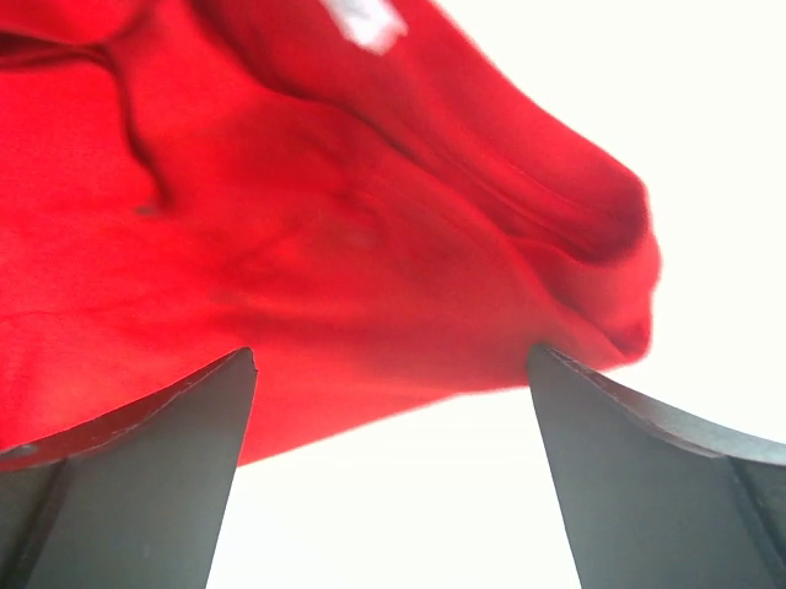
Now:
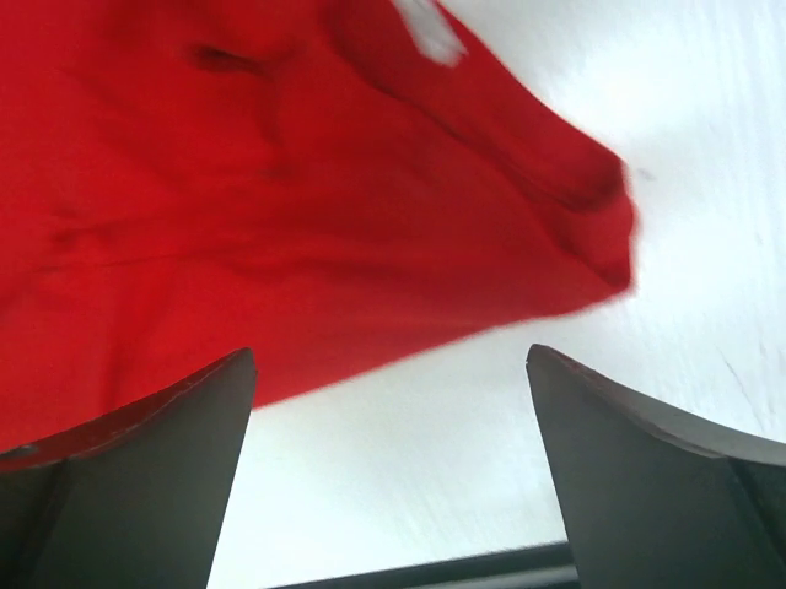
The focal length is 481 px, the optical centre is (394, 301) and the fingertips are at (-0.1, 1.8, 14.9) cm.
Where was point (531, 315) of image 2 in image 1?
[514, 383]
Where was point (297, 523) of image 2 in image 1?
out of view
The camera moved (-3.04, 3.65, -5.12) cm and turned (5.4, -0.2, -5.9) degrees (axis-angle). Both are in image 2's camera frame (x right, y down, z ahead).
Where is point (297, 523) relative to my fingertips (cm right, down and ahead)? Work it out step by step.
In image 1: out of view, so can't triangulate
Estimated depth ≈ 28.9 cm
Right of the camera ≈ -5.9 cm
Down from the camera ≈ 13.5 cm
From the fingertips = (right, down, depth) - fingertips = (-5.9, 13.5, 28.9) - (-0.1, 1.8, 14.9) = (-5.8, 11.7, 14.0) cm
Between the fingers? no
